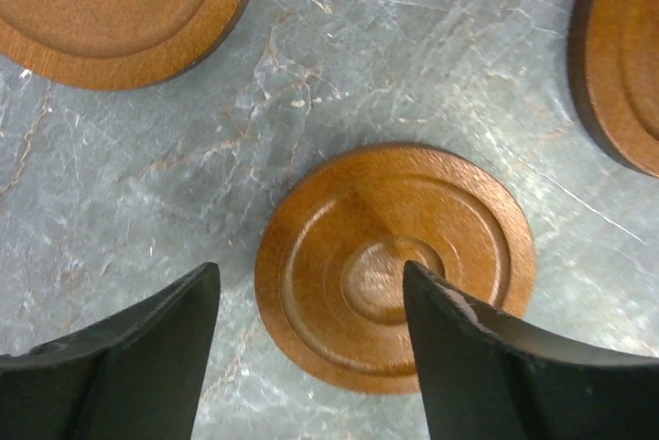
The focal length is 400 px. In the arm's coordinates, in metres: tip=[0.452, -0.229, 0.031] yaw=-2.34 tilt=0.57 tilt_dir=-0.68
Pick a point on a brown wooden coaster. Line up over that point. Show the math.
Brown wooden coaster: at (398, 203)
Going straight down, the gripper lands at: (310, 264)
Offset right in the picture ≈ 0.033 m
Offset up in the picture ≈ 0.025 m
Picture right, in the arm's axes = (cos(yaw), sin(yaw)) = (cos(-2.34), sin(-2.34)) = (-0.696, -0.718)
Picture up, in the arm's axes = (-sin(yaw), cos(yaw)) = (0.718, -0.696)
Move = offset right * picture right + offset up * picture up = 0.033 * (-0.696, -0.718) + 0.025 * (0.718, -0.696) = (-0.005, -0.041) m
Goal = tip + move = (0.452, -0.229) + (-0.005, -0.041) = (0.447, -0.270) m
Length of the move = sqrt((-0.005)^2 + (-0.041)^2) = 0.041 m
Lined up before moving (within 0.02 m)? 0.041 >= 0.02, so no
